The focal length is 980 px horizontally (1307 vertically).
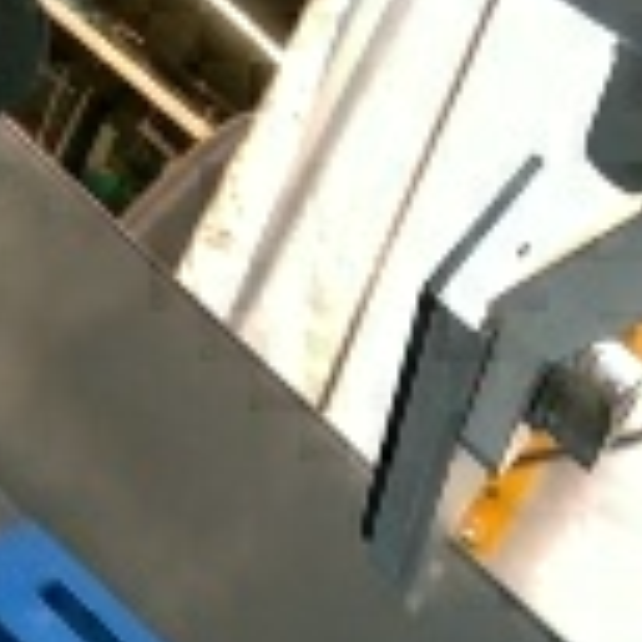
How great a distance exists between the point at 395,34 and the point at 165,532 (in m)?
0.298

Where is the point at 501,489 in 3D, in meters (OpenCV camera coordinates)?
(0.106, 0.077, 0.612)

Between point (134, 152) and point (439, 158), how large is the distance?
2.599 m

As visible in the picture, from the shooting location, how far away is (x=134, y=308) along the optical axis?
0.611 metres

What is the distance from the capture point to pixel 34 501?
23.08 inches

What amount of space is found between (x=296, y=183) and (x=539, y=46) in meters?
0.162

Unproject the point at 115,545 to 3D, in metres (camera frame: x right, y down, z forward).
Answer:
(-0.124, 0.102, 0.574)

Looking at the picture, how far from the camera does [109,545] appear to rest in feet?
1.886

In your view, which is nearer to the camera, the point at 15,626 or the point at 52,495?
the point at 15,626

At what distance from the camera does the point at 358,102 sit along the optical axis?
2.245ft

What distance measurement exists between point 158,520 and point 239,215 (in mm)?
171

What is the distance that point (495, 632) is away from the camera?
1.789 ft

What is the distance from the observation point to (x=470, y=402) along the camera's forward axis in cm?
11.4

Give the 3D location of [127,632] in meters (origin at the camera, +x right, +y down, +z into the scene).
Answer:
(-0.085, 0.104, 0.420)

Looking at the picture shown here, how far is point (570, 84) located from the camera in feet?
2.136

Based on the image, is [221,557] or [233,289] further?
[233,289]

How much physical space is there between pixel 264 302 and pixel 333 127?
0.098m

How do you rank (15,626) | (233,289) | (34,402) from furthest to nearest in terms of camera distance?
1. (233,289)
2. (34,402)
3. (15,626)

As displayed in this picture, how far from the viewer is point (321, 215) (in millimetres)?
681

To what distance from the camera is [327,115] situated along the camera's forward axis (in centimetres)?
67.3

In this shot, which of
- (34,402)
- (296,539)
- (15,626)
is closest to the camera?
(15,626)

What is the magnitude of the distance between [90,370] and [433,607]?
234 millimetres
